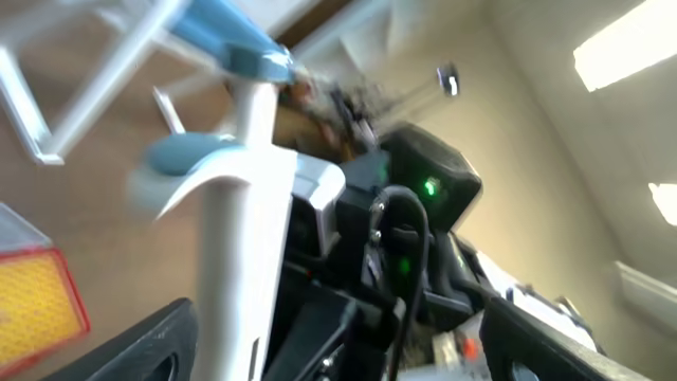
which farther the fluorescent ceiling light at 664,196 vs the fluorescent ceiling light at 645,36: fluorescent ceiling light at 664,196
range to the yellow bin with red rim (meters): 0.280
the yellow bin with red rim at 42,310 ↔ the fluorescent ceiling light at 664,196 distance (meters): 3.912
